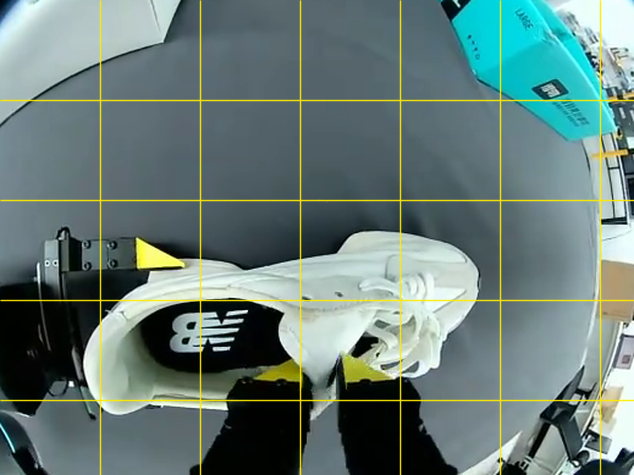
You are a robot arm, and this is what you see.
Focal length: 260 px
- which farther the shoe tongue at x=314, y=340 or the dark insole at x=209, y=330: dark insole
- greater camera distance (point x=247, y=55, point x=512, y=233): point x=512, y=233
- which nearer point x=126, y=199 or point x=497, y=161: point x=126, y=199
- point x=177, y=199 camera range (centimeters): 18.4
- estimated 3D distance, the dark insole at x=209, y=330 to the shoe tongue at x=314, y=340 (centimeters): 9.1
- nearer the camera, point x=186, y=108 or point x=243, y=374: point x=243, y=374
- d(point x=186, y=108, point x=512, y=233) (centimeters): 40.0
